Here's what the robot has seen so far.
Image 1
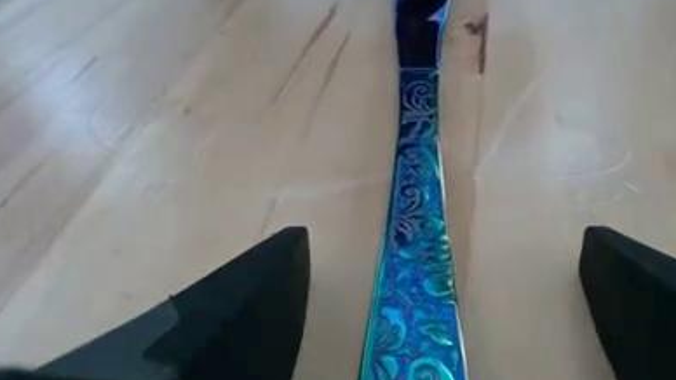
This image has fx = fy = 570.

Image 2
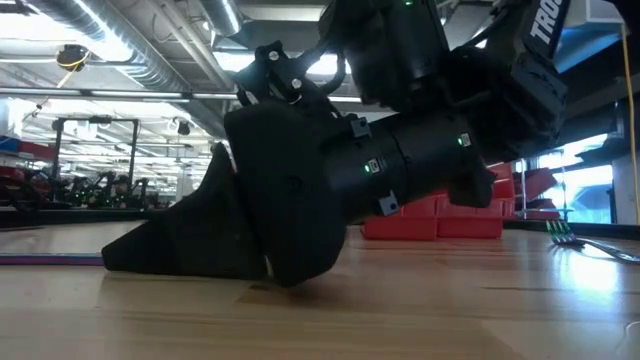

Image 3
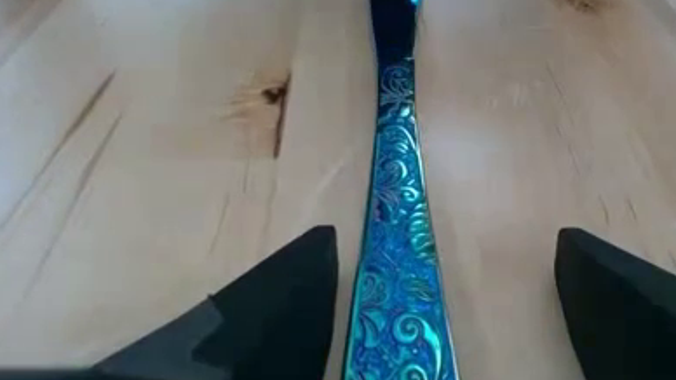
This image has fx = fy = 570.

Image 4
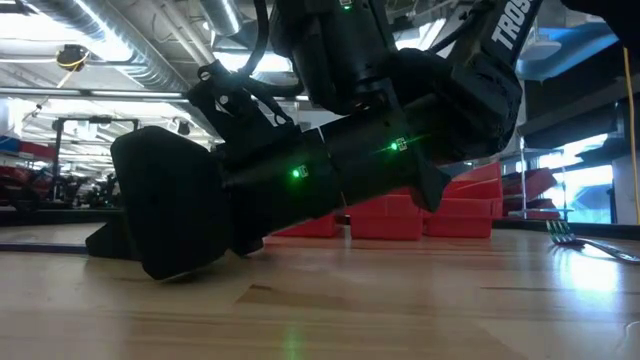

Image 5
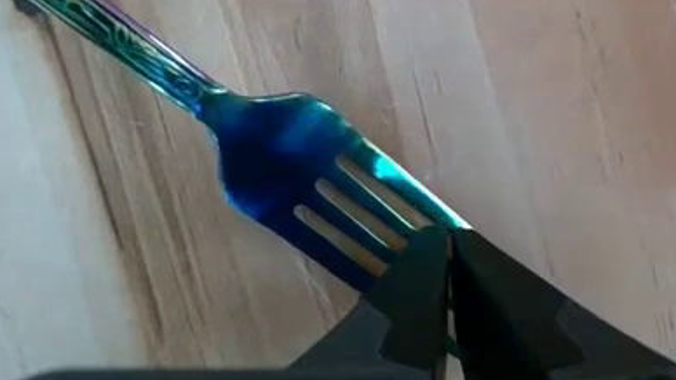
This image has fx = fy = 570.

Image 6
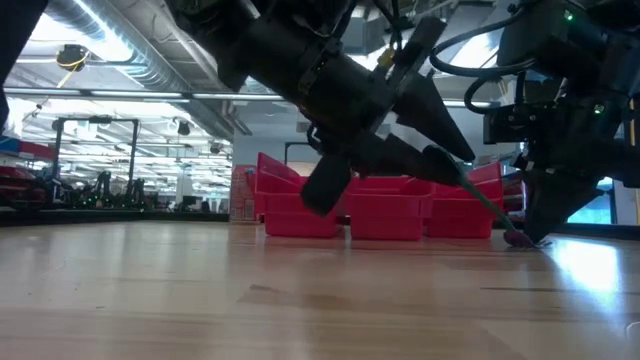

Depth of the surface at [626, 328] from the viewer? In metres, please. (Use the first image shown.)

0.088

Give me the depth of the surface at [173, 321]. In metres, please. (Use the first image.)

0.071

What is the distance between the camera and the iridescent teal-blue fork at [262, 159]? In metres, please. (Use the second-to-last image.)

0.111

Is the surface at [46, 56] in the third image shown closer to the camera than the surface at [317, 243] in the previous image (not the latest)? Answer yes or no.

No.

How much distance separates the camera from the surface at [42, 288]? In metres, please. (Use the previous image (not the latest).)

0.114

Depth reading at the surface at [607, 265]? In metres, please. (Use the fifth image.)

0.114

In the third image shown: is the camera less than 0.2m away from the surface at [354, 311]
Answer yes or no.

Yes.

